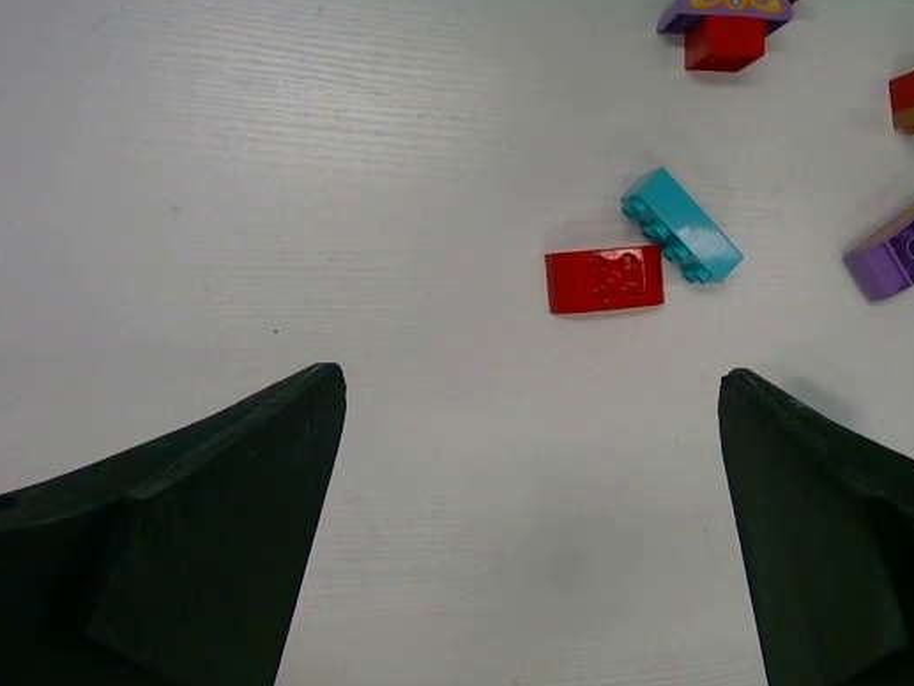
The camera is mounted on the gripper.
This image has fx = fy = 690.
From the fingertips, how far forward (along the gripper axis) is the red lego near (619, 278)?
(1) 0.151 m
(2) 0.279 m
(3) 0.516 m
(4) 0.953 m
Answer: 1
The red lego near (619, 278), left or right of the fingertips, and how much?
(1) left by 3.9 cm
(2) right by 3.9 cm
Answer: 2
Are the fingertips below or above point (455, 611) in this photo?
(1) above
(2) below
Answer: 1
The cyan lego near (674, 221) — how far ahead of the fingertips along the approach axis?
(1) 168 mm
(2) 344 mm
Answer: 1
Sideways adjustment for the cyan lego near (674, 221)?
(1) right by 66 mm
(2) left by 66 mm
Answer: 1
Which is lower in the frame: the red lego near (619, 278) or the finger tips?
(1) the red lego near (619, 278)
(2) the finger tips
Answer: 2
